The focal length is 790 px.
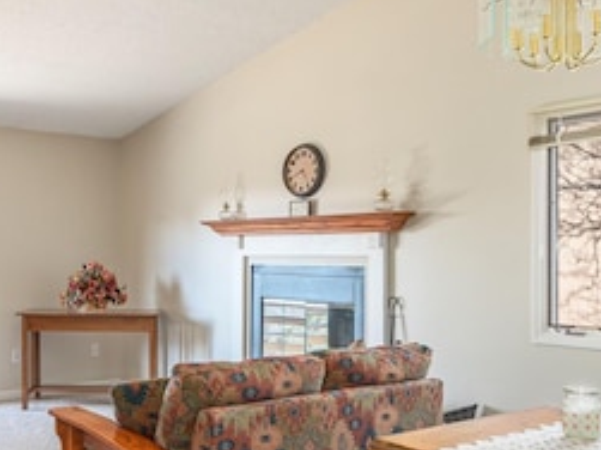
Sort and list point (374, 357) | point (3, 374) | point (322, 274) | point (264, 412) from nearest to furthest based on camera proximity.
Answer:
point (264, 412) → point (374, 357) → point (322, 274) → point (3, 374)

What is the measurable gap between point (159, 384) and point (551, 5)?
1737 millimetres

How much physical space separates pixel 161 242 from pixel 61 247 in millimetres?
854

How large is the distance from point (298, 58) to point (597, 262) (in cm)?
223

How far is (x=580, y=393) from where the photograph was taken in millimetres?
2236

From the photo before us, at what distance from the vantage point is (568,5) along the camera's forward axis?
2.43 metres

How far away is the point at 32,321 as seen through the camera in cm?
553

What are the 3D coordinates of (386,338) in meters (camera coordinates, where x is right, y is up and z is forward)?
(0.47, -0.65, 4.55)

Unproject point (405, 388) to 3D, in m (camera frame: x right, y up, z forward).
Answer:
(0.37, -0.61, 2.97)

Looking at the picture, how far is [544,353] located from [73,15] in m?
3.07

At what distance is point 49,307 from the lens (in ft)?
20.2

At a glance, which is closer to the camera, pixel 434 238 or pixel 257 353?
pixel 434 238

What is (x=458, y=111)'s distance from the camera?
14.2 feet

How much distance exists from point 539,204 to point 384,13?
144cm

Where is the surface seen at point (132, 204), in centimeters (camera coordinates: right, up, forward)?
(-142, 17, 649)

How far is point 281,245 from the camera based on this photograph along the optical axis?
5.19 m

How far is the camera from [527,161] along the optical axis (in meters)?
4.08

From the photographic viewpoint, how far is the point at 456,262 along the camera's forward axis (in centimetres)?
432

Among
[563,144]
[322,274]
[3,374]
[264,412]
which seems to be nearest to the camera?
[264,412]

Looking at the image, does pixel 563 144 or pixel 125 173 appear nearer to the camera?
pixel 563 144

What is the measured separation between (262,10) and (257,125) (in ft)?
2.93

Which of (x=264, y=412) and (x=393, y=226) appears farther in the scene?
(x=393, y=226)

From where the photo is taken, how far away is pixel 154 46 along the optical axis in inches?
195
